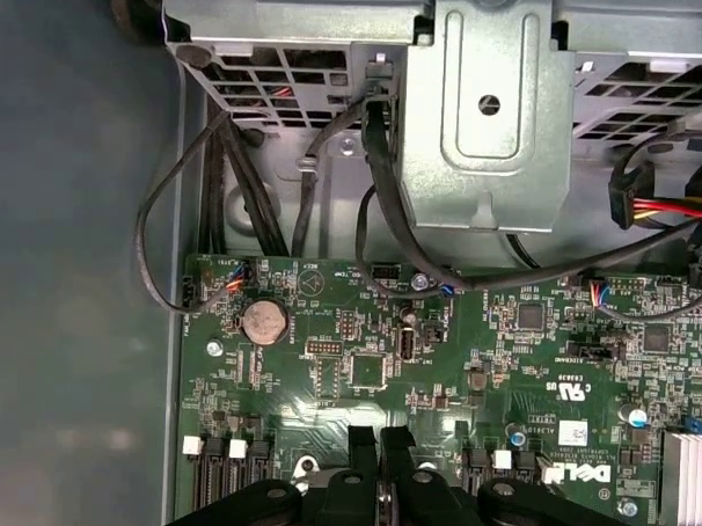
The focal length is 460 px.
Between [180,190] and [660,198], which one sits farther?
[180,190]

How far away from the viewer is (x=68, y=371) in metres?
0.14

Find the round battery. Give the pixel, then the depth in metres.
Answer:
[264, 321], 0.208 metres

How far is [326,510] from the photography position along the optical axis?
9.4cm

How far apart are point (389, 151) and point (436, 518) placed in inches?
4.11

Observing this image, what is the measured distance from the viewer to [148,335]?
0.622 feet

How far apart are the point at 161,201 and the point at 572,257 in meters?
0.19

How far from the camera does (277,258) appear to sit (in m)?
0.21

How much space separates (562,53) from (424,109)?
42 mm

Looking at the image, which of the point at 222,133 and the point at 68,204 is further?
the point at 222,133

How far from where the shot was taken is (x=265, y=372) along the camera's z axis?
0.21m

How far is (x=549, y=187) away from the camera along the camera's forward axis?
13.0 centimetres

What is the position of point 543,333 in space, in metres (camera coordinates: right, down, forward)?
(0.089, 0.032, 0.210)

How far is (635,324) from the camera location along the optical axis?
0.685 ft

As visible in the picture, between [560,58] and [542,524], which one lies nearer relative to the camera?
[542,524]

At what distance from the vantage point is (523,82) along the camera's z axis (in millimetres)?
131

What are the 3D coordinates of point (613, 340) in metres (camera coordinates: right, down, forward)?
(0.121, 0.036, 0.209)

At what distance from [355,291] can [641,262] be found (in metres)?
0.14
